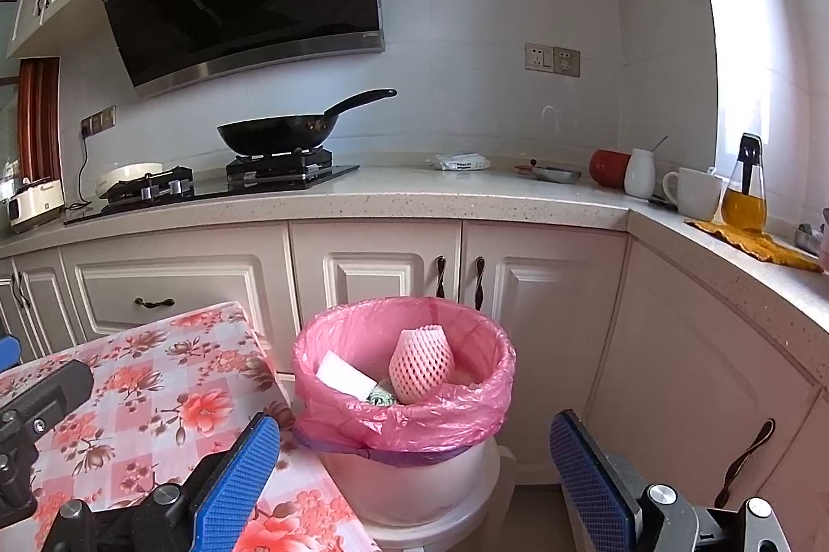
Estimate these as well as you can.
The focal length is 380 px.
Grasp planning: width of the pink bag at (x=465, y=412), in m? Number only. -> 0.210
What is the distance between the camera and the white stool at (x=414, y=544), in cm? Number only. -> 41.9
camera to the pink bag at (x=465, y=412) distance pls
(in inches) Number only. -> 12.8
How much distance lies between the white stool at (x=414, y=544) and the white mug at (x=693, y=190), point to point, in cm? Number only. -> 72.5
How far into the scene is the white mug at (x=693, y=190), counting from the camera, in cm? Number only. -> 51.5
